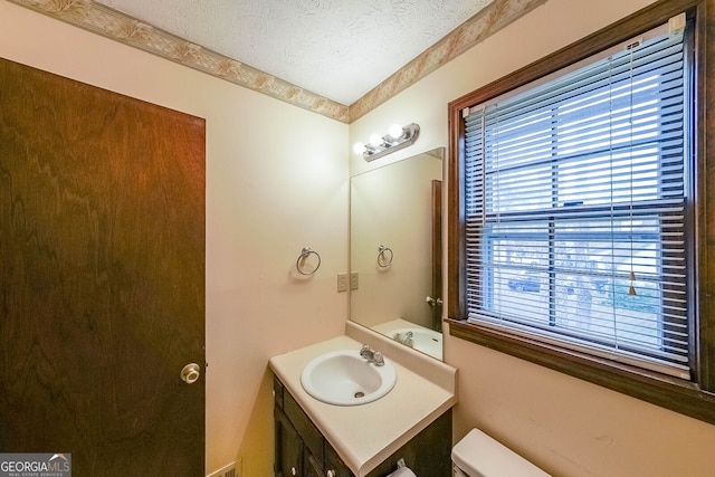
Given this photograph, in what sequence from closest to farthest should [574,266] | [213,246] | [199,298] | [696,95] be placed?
[696,95] → [574,266] → [199,298] → [213,246]

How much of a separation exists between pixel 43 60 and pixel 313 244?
1296 mm

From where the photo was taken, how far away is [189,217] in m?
1.03

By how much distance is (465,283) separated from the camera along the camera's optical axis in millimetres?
1192

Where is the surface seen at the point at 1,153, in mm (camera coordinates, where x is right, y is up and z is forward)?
(-990, 236, 728)

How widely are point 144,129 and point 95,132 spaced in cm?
13

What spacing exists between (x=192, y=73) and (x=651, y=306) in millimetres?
1966

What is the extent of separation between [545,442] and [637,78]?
3.93ft

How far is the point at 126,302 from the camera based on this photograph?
3.00ft

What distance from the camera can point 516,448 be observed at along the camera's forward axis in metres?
0.98

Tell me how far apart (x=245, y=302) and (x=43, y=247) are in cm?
76

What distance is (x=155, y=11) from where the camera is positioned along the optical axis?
106 cm

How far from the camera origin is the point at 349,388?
1.41 m

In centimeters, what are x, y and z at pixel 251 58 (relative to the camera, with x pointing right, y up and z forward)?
(-54, 91, 133)

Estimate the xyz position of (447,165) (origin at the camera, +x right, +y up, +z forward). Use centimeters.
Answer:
(42, 34, 122)

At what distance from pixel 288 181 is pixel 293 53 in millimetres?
633

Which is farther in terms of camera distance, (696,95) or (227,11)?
(227,11)

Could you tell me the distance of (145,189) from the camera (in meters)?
0.94

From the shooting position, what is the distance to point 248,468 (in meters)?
1.42

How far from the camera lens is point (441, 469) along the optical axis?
113 cm

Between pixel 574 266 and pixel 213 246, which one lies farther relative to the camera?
pixel 213 246

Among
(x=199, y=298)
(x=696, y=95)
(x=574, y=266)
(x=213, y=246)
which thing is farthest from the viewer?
(x=213, y=246)
